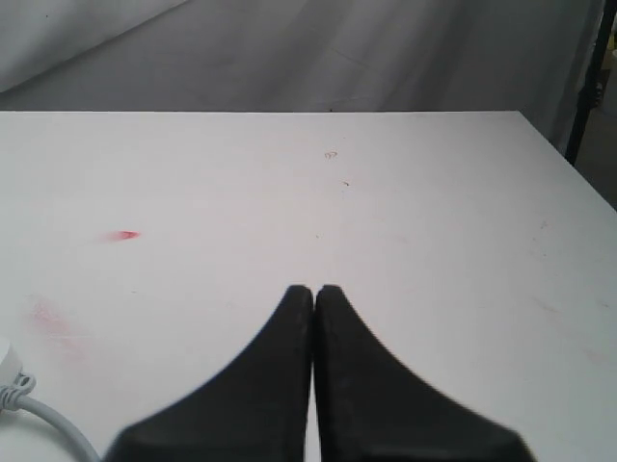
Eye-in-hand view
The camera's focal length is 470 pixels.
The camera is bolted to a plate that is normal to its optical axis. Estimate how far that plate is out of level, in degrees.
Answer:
53
